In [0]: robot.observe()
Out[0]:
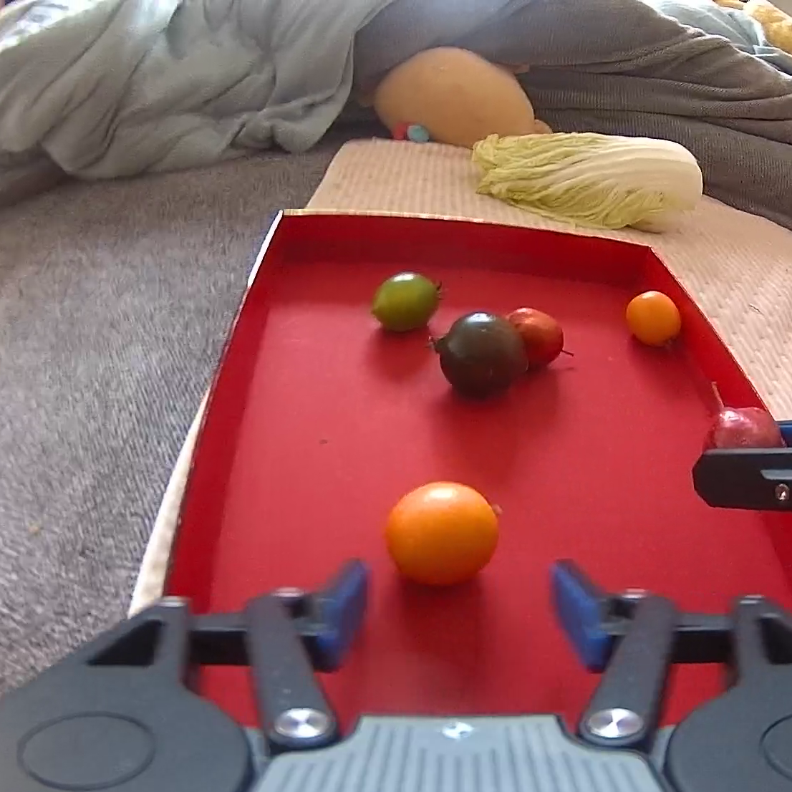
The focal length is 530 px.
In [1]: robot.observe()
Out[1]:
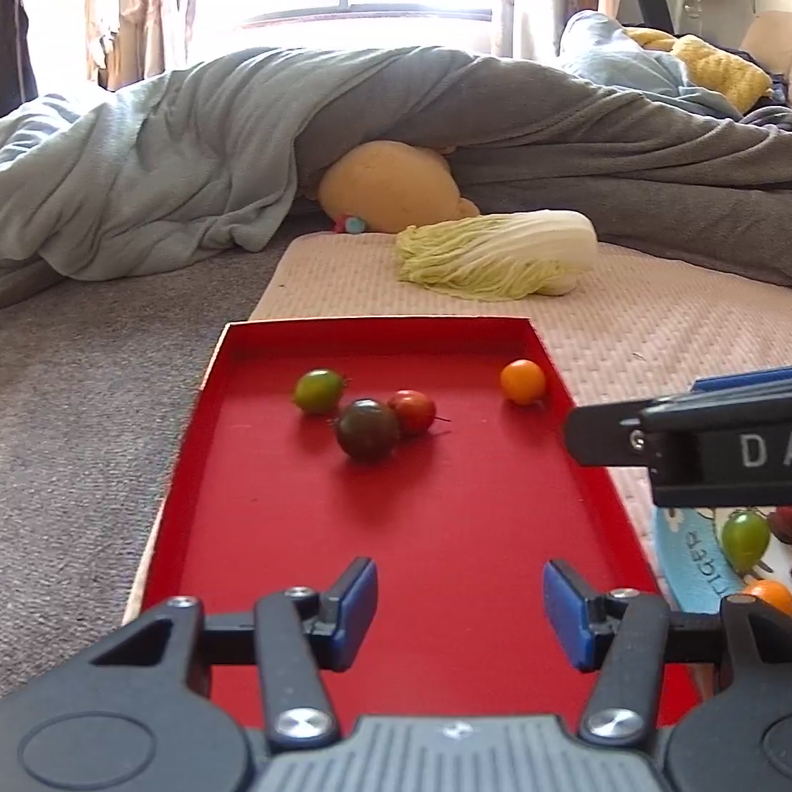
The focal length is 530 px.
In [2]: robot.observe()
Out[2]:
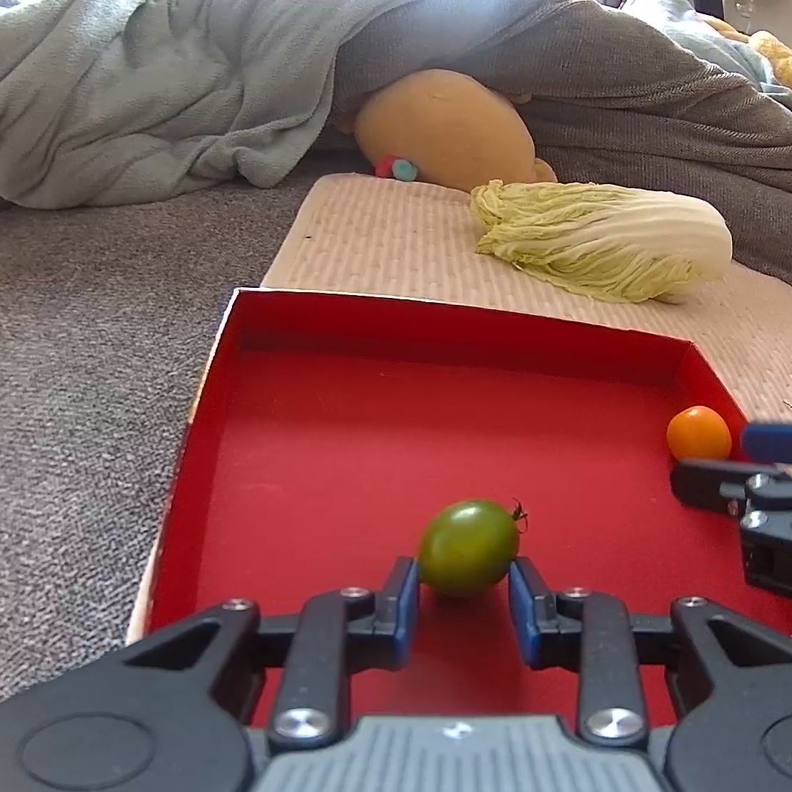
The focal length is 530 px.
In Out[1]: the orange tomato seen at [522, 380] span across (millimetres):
33
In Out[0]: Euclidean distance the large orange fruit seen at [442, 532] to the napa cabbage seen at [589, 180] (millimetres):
352
